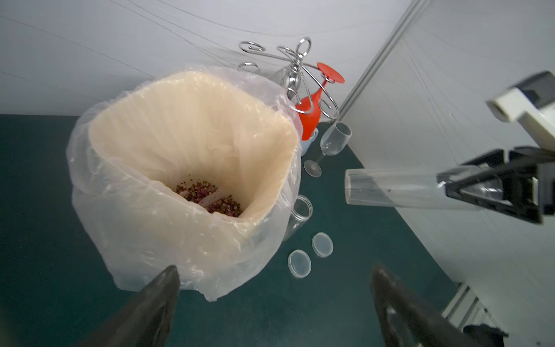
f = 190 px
nearest to cam (point <464, 234>|the moldy dried flower tea at pixel <226, 206>): moldy dried flower tea at pixel <226, 206>
the moldy dried flower tea at pixel <226, 206> to point <270, 229> straight line (millimetres): 264
point <399, 113> distance from viewpoint (millimetres): 750
depth reading for point <282, 36> (millimetres): 549
range to point <358, 183> (millimetres): 311
